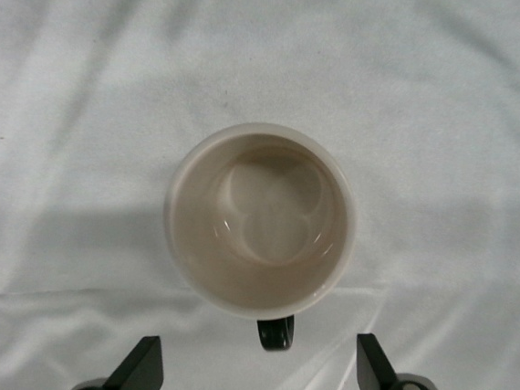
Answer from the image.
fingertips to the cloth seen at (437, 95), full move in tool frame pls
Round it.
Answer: Right by 11 centimetres; up by 13 centimetres; forward by 8 centimetres.
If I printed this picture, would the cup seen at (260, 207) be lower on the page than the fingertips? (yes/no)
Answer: No.
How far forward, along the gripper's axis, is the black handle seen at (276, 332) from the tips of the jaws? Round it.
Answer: ~6 centimetres.
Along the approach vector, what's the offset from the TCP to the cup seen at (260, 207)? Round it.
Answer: ~9 centimetres.
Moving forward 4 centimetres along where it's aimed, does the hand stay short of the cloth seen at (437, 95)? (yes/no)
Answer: Yes.
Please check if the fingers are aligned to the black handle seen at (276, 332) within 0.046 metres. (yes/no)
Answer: Yes.
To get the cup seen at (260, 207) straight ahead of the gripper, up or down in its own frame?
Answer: Up.
